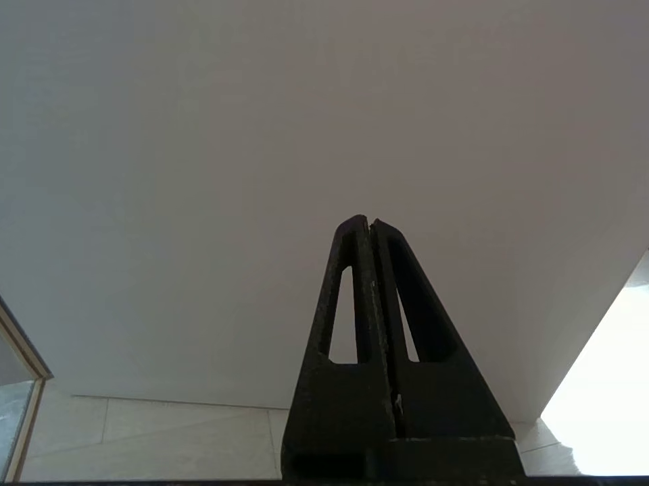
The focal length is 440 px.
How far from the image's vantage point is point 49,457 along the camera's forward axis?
79.8cm

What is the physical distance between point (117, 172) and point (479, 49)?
0.429 meters

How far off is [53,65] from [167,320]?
400 millimetres

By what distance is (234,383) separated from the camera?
2.659 ft

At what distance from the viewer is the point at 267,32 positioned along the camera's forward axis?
0.421 meters

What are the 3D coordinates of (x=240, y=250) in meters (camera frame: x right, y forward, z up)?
(-0.114, 0.600, -0.011)

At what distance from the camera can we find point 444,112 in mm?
459

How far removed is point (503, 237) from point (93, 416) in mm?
827

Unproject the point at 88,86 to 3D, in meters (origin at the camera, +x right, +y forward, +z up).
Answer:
(-0.250, 0.465, 0.167)

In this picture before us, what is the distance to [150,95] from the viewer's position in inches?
18.45

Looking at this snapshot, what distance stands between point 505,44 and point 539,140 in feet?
0.379

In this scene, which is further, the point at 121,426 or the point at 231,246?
the point at 121,426

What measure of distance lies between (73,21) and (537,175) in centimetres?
51.5

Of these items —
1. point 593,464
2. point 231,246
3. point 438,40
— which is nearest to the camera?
point 438,40

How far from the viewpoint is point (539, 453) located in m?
0.815

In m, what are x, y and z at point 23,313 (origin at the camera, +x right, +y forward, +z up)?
(-0.495, 0.718, -0.117)

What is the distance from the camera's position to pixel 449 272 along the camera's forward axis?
601 millimetres

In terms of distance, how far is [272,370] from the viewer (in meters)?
0.777

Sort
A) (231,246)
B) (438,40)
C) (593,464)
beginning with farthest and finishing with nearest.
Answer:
(593,464) > (231,246) > (438,40)

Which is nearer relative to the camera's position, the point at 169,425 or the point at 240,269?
the point at 240,269

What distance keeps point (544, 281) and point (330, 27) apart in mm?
441

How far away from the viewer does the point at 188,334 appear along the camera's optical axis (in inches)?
28.51
